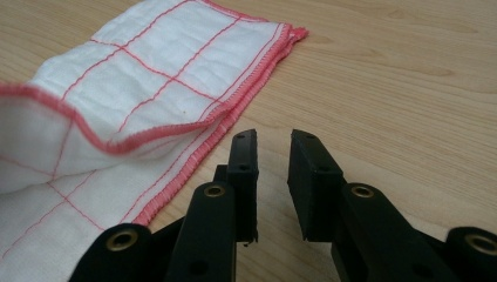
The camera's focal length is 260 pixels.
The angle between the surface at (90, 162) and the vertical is 78°.
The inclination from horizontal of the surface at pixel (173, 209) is 0°.
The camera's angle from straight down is 34°.
